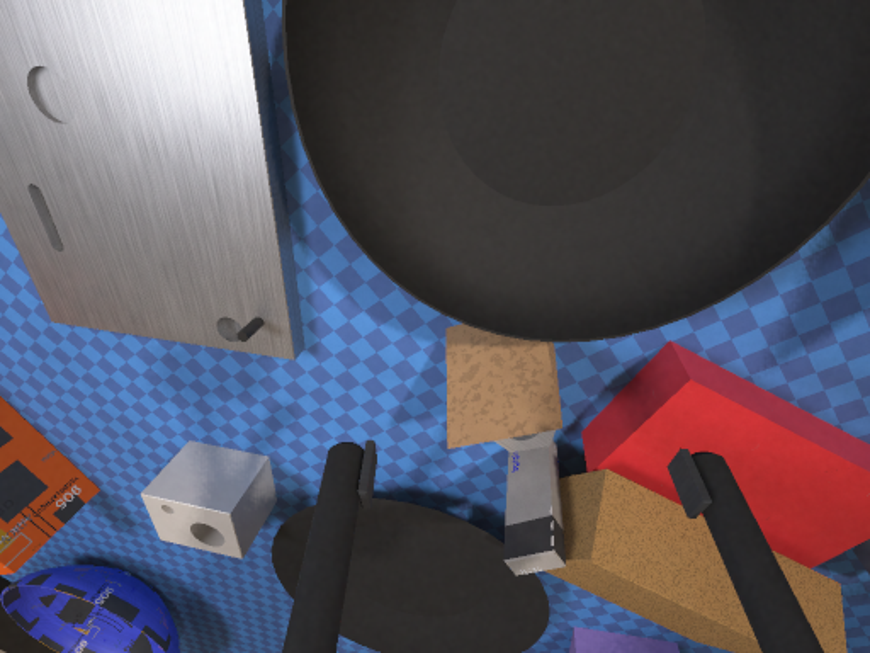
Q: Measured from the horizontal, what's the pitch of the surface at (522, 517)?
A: 90 degrees
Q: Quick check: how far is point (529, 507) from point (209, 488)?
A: 21 cm
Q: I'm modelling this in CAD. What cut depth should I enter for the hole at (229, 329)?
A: 1 cm
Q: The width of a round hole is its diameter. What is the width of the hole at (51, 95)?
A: 2 cm
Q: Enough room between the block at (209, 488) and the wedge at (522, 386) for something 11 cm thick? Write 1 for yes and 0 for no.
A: 1
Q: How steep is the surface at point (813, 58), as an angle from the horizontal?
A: 39 degrees
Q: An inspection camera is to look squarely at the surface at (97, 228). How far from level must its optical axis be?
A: 90 degrees
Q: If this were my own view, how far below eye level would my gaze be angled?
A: 58 degrees
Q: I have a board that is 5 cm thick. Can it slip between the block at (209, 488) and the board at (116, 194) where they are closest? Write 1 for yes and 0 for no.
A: 1
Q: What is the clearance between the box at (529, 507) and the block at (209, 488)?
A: 17 cm
